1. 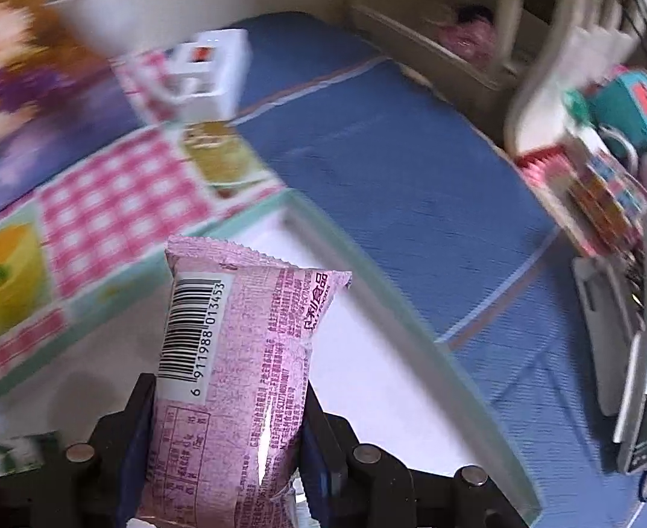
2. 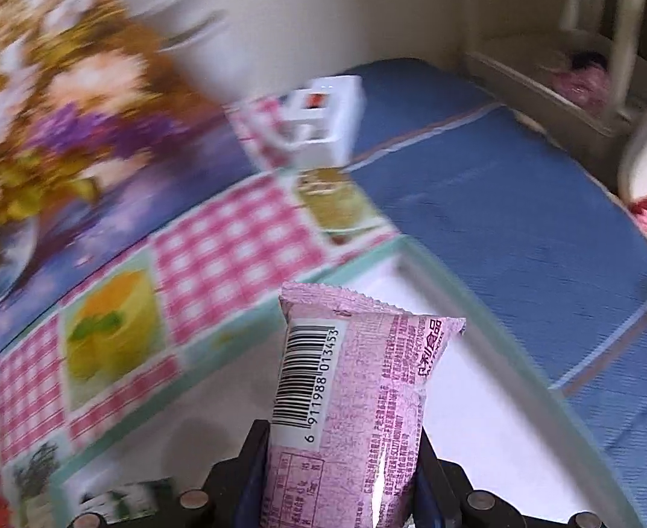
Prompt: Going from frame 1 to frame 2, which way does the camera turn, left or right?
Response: Left

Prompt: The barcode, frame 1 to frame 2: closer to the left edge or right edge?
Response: Right edge

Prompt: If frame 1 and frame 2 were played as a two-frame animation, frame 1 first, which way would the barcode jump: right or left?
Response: Right

